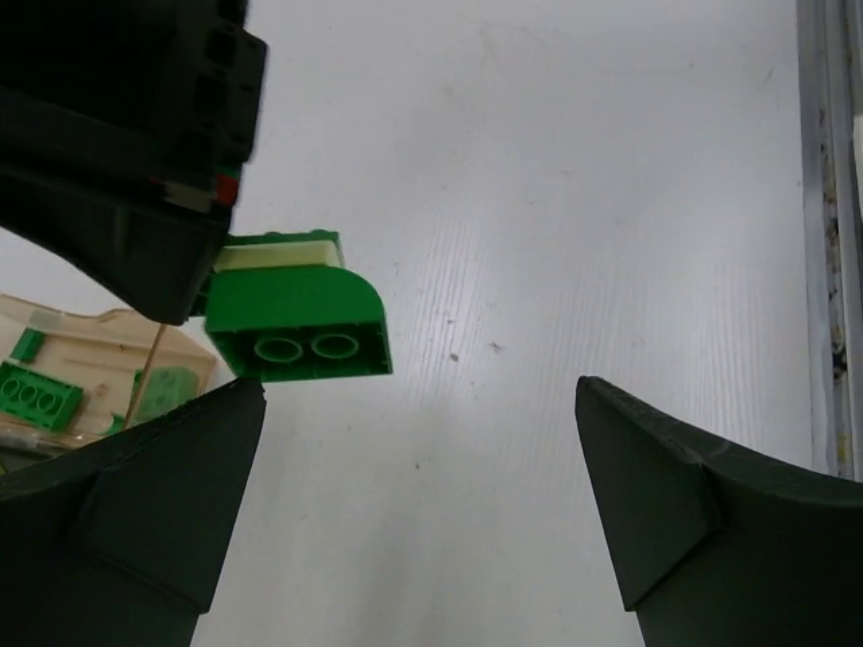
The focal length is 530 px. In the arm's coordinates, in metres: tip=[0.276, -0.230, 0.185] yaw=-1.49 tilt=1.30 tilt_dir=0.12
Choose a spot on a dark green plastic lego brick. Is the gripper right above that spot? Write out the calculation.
Dark green plastic lego brick: pixel (37, 398)
Spot straight below the gripper: (468, 476)
Offset right in the picture ≈ -0.285 m
Offset up in the picture ≈ 0.054 m
Picture right, in the arm's axes = (cos(yaw), sin(yaw)) = (cos(-1.49), sin(-1.49)) = (0.081, -0.997)
Picture up, in the arm's axes = (-sin(yaw), cos(yaw)) = (0.997, 0.081)
Move = offset right × picture right + offset up × picture up = -0.285 × (0.081, -0.997) + 0.054 × (0.997, 0.081) = (0.031, 0.289) m
Target = tip + move = (0.276, -0.230) + (0.031, 0.289) = (0.307, 0.059) m
Length of the move = √(0.031² + 0.289²) = 0.291 m
Lined up (within 0.02 m)? 0.291 ≥ 0.02, so no
